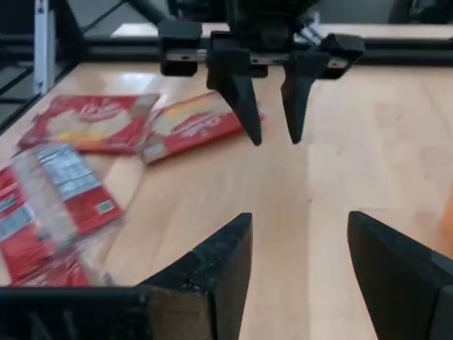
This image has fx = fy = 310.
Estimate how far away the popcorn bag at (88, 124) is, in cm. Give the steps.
Physical span ≈ 15.5 cm
Edge pixels: (34, 124), (145, 124)
Span in the image = 145 - 34 = 111 px
Depth = focal length * physical span / span in the image = 310 * 15.5 / 111 = 43.3 cm
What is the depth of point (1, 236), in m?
0.284
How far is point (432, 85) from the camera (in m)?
0.474
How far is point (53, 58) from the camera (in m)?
0.501
